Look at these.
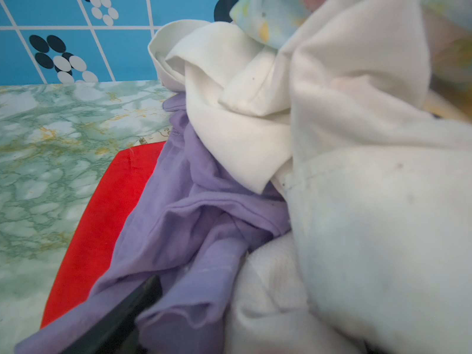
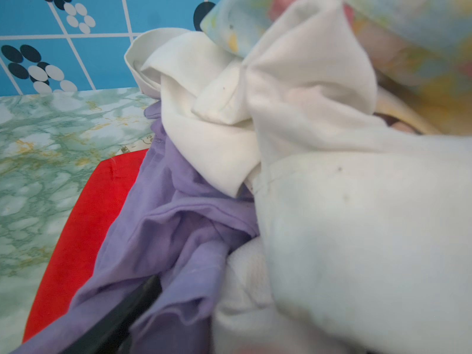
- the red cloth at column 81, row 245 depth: 18 centimetres.
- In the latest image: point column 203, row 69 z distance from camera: 13 centimetres.
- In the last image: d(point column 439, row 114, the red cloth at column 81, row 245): 25 centimetres.
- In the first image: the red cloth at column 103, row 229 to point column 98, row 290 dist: 8 centimetres.
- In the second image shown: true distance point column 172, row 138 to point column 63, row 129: 29 centimetres.
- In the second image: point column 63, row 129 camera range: 30 centimetres.
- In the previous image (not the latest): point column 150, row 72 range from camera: 40 centimetres.
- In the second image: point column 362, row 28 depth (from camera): 7 centimetres.
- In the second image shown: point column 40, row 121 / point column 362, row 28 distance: 41 centimetres.
